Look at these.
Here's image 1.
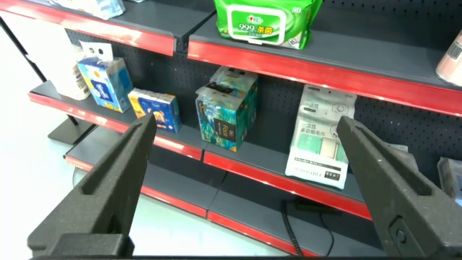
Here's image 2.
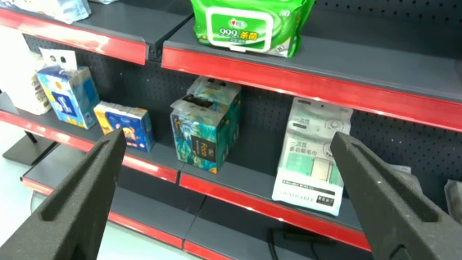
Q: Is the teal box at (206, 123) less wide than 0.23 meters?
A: yes
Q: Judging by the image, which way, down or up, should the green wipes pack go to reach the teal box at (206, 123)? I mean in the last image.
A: down
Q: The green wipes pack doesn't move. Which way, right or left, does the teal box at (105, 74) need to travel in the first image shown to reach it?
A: right
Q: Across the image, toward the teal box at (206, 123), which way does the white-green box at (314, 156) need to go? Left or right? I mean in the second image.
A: left
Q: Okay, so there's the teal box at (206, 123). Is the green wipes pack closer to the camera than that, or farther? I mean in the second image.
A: closer
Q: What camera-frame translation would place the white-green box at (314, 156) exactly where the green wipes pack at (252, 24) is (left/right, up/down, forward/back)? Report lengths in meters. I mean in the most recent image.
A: 0.205 left, 0.218 up and 0.271 back
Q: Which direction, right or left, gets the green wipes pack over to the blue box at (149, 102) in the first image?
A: left
